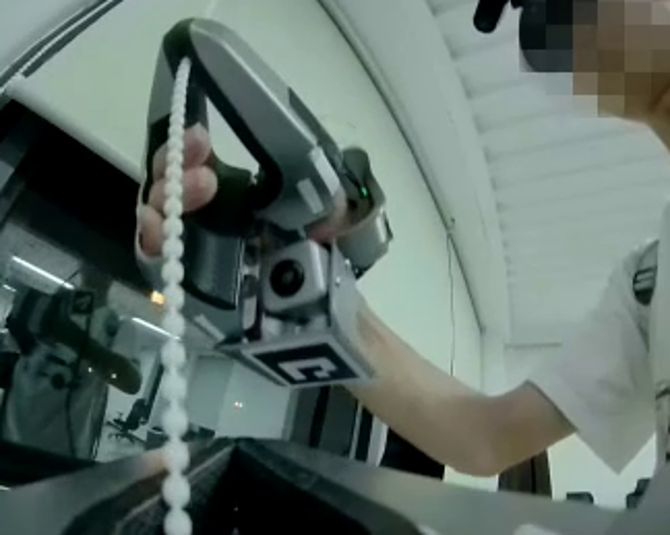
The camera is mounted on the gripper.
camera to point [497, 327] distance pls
About 302.0 cm.
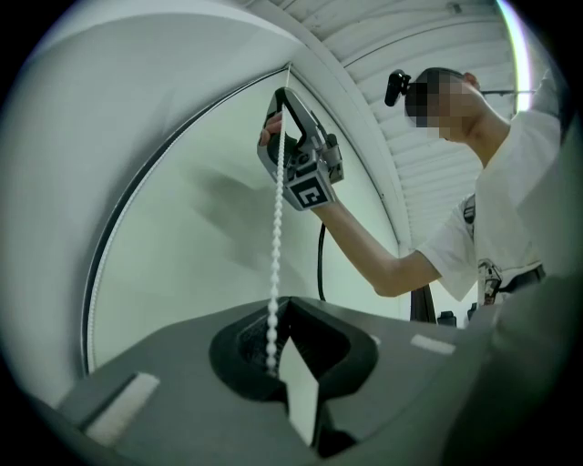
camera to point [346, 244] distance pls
About 27.9 cm.
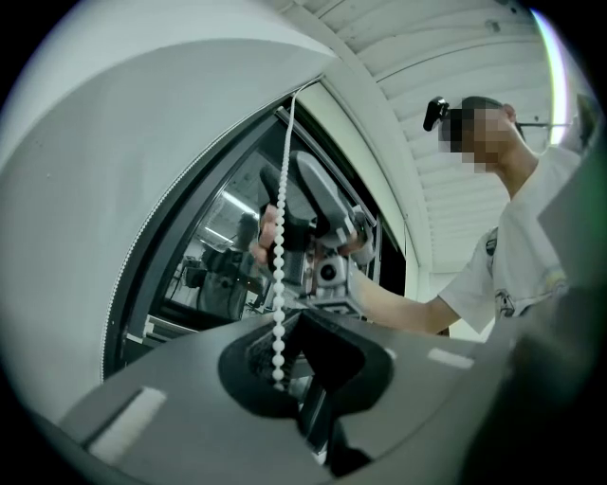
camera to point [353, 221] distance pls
About 16.2 cm.
